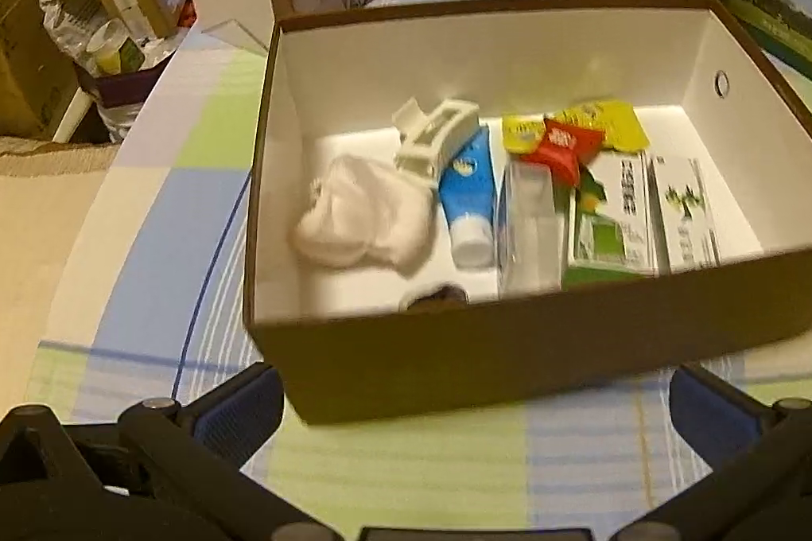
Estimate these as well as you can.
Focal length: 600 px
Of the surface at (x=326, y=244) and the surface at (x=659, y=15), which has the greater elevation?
surface at (x=659, y=15)
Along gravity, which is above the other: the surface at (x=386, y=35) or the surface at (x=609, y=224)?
surface at (x=386, y=35)
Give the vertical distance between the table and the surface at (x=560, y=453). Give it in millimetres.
0
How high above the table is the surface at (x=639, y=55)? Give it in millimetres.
62
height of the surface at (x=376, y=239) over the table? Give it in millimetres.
31
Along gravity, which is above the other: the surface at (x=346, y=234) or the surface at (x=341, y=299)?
surface at (x=346, y=234)
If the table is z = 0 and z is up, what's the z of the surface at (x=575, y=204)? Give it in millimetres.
32
